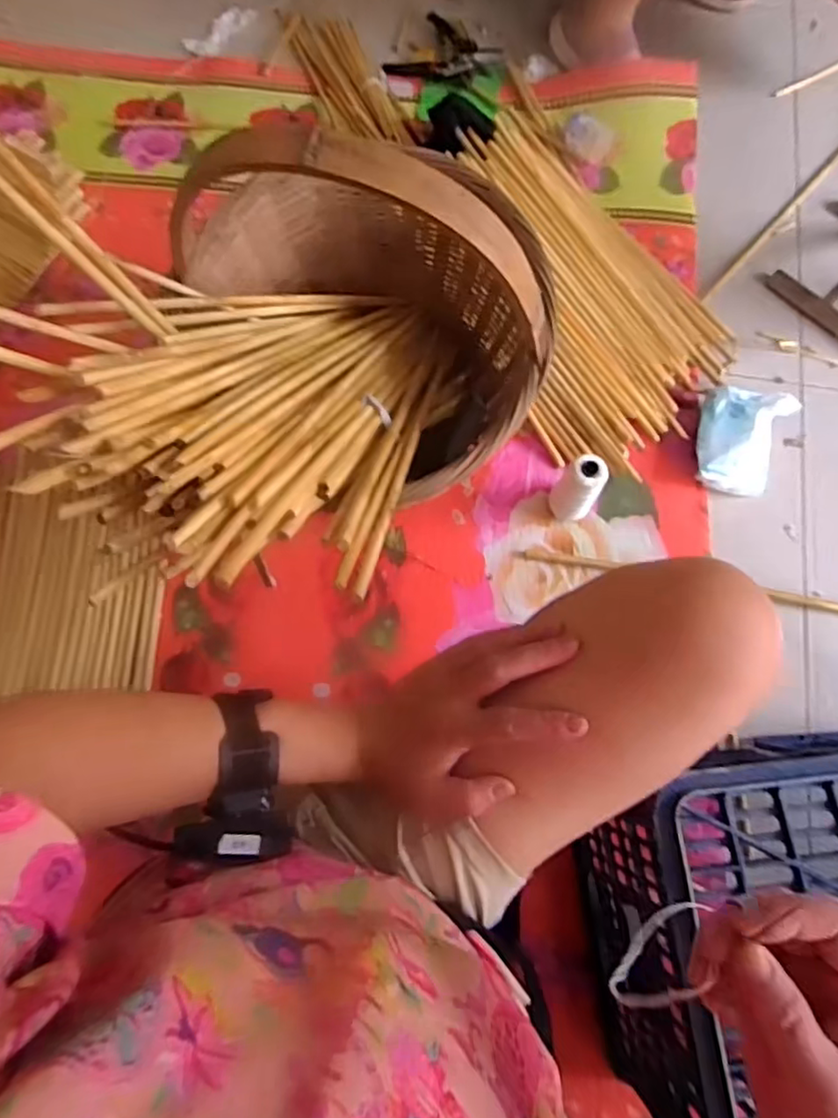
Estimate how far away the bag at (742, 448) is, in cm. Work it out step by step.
Edges: (748, 389), (748, 497)
True size ≈ 15.0 cm
Size in the image = 497 − 389 = 108 px
Focal length ≈ 620 px
Distance from the camera = focal length × true size ÷ size in the image = 620 × 15.0 ÷ 108 = 86.1 cm
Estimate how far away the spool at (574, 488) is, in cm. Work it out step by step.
Edges: (599, 457), (557, 521)
True size ≈ 9.9 cm
Size in the image = √((599 − 557)² + (521 − 457)²) = 77 px
Distance from the camera = focal length × true size ÷ size in the image = 620 × 9.9 ÷ 77 = 79.7 cm
